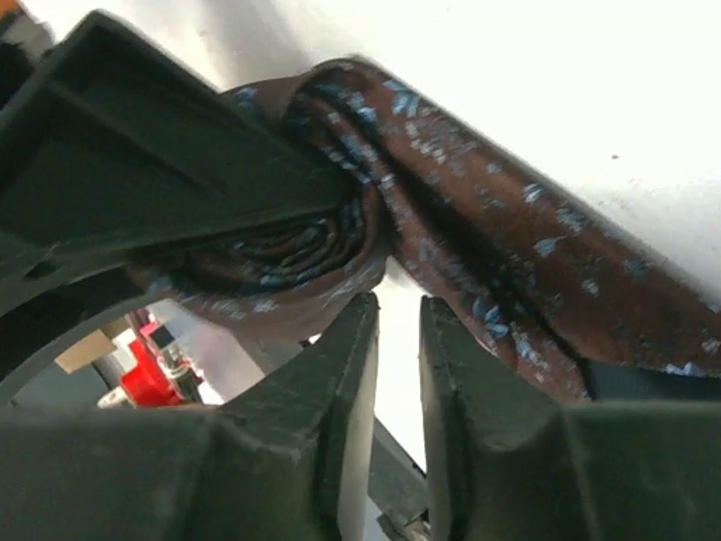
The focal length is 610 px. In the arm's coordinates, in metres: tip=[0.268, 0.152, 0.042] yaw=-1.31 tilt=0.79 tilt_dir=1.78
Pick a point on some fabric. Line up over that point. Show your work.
Fabric: pixel (547, 283)
Where the gripper would land: (451, 264)
Gap right in the image: about 0.025 m
Gap up in the image: about 0.014 m (measured in the arm's xy plane; from this camera angle, the point appears below the landing spot)
Image right, in the arm's axes = (cos(yaw), sin(yaw)) = (cos(-1.31), sin(-1.31)) = (0.258, -0.966)
Image up, in the arm's axes = (-sin(yaw), cos(yaw)) = (0.966, 0.258)
Move = gap right * image right + gap up * image up = 0.025 * (0.258, -0.966) + 0.014 * (0.966, 0.258) = (0.020, -0.021) m
Target = tip + move = (0.268, 0.152) + (0.020, -0.021) = (0.288, 0.131) m
Distance to move = sqrt(0.020^2 + (-0.021)^2) = 0.029 m
Lined up before the move (within 0.02 m)? 0.029 >= 0.02, so no
